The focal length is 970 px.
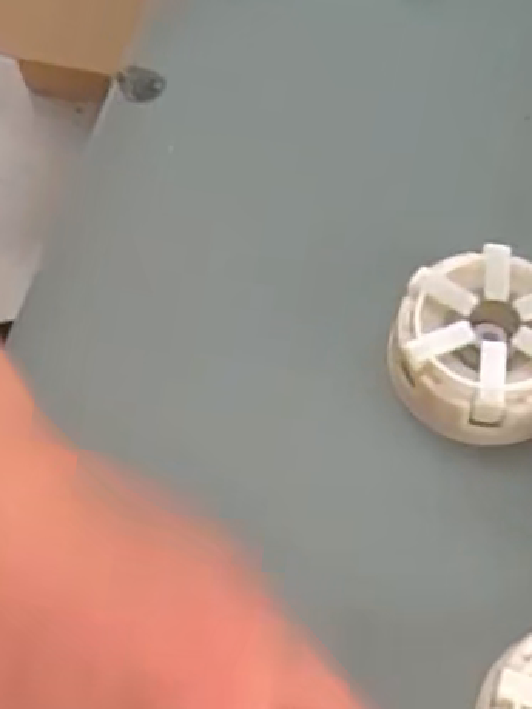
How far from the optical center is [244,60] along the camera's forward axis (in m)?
0.478

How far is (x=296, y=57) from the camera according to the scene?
1.510 ft

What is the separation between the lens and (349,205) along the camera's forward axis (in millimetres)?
560

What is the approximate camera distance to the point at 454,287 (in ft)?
1.038

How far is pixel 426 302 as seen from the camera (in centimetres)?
31.6
